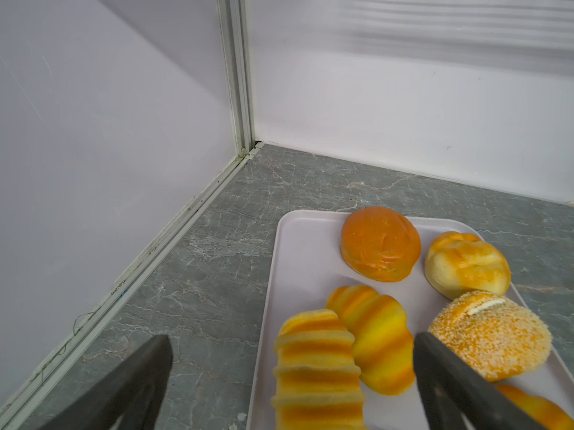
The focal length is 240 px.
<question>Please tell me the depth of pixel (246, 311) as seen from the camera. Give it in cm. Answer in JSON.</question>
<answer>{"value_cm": 26.1}</answer>
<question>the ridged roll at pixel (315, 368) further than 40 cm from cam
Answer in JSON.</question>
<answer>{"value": false}</answer>
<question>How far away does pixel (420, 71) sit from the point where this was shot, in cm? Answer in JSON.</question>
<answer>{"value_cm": 38.2}</answer>
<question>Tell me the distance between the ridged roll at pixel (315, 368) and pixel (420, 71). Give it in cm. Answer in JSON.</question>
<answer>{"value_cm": 42.6}</answer>
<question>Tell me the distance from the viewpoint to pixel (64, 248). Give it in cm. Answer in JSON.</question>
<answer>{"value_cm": 26.4}</answer>
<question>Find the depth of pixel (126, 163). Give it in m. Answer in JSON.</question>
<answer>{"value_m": 0.310}</answer>
